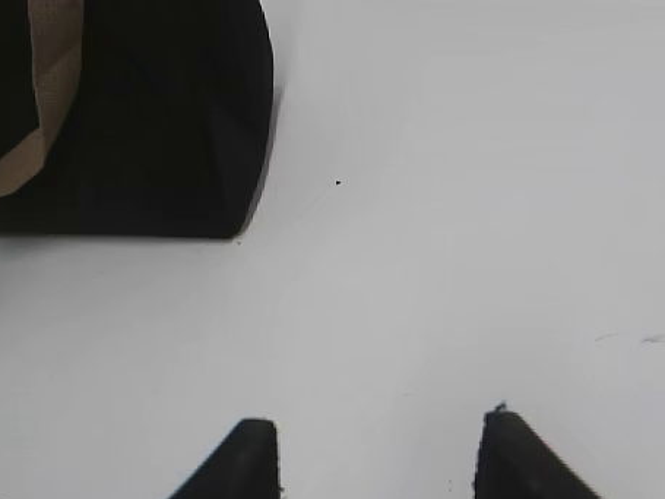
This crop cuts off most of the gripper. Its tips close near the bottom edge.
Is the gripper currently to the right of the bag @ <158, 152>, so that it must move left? yes
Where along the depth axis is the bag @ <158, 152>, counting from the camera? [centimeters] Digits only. 40.0
